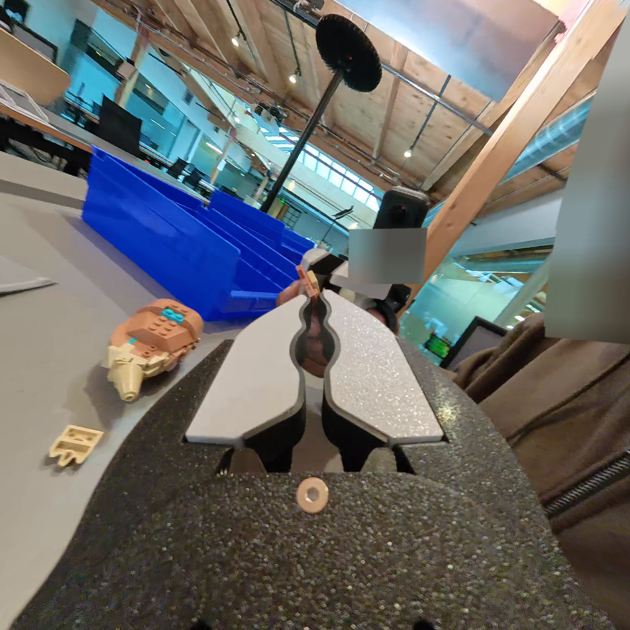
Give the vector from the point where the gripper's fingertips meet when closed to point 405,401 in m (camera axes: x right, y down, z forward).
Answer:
(0.026, 0.033, -0.072)

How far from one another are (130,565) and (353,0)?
103.94 inches

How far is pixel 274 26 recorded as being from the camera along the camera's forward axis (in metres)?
3.94

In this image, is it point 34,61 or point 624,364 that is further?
point 34,61

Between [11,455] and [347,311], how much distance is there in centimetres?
16.5

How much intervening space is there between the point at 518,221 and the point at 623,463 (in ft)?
14.58

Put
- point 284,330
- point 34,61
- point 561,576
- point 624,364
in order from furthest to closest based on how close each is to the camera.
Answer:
point 34,61, point 624,364, point 284,330, point 561,576

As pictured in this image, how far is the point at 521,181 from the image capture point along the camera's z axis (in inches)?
142.53

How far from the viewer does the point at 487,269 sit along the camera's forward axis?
4.51 metres

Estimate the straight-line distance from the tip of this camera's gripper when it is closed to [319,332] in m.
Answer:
0.09

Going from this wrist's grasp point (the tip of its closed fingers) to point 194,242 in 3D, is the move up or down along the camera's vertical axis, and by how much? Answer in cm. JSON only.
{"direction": "up", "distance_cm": 7.7}

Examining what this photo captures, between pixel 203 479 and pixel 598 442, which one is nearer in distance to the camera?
pixel 203 479

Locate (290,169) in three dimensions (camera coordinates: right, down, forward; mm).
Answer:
(-143, -843, 1531)

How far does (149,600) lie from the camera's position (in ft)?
0.13

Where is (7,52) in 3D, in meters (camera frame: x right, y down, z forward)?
(-1.372, -1.169, 1.180)

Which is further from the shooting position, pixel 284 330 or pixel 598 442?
pixel 598 442

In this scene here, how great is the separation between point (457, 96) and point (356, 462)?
175.04 inches

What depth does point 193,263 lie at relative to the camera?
0.32 m

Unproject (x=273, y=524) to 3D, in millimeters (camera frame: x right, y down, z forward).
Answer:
(-7, 36, 46)

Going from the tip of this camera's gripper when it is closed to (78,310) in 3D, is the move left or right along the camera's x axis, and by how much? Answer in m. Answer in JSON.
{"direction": "left", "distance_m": 0.199}

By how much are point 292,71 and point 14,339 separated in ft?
20.68

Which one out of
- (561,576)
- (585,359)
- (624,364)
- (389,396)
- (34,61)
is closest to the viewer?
(561,576)

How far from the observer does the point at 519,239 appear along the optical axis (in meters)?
3.29

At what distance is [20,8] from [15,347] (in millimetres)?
7656

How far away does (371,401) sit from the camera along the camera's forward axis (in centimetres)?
7.2

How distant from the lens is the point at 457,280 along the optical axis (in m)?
4.64

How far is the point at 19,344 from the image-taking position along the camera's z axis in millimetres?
168
